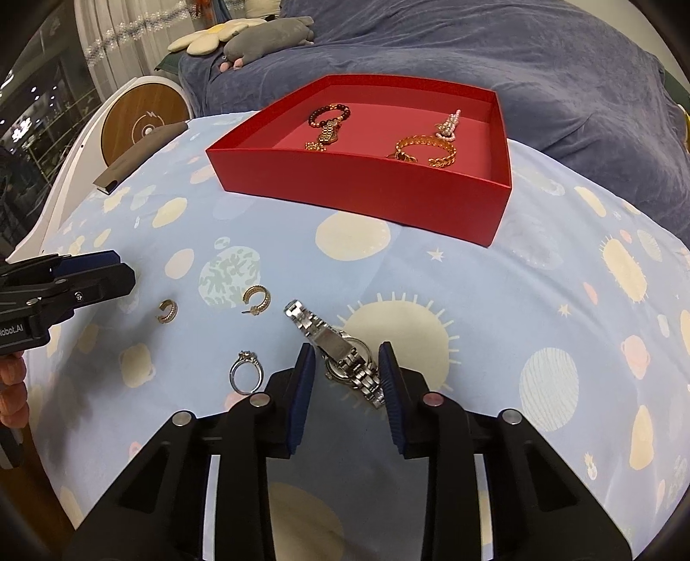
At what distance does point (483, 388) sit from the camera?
0.369 ft

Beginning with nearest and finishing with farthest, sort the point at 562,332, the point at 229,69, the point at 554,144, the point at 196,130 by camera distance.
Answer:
1. the point at 562,332
2. the point at 196,130
3. the point at 554,144
4. the point at 229,69

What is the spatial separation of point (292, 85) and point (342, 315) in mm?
877

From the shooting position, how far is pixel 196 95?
0.843 m

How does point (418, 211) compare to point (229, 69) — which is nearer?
point (418, 211)

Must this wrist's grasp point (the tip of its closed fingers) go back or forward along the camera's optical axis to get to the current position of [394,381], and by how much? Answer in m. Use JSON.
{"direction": "back", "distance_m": 0.037}

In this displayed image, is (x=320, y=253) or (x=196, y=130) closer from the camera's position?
(x=320, y=253)

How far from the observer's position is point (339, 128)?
0.917 ft

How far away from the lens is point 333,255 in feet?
0.556

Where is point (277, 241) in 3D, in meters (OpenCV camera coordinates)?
(-0.048, -0.027, 0.183)

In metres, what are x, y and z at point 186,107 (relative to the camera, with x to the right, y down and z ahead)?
(-0.714, -0.777, 0.845)

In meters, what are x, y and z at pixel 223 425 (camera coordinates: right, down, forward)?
(-0.037, 0.044, 0.066)

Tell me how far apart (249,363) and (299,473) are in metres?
0.065

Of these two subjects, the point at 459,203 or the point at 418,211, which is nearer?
the point at 459,203

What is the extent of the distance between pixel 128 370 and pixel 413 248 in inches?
8.54

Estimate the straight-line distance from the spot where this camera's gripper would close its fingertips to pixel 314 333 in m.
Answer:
0.020

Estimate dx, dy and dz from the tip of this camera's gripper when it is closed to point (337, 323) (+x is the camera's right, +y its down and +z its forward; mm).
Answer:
(-6, -13, 14)

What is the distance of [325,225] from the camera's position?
0.609ft

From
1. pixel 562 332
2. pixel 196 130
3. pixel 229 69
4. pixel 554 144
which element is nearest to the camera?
pixel 562 332

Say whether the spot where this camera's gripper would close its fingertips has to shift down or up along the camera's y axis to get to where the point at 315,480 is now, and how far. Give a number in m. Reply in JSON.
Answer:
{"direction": "down", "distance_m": 0.056}

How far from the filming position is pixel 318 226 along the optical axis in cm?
18.6

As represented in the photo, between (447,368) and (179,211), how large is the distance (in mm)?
268

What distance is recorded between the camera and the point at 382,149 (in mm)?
240

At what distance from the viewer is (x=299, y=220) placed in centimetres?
19.2

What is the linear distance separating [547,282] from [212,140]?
1.413ft

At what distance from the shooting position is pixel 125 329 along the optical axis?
0.153 m

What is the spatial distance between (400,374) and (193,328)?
0.427 feet
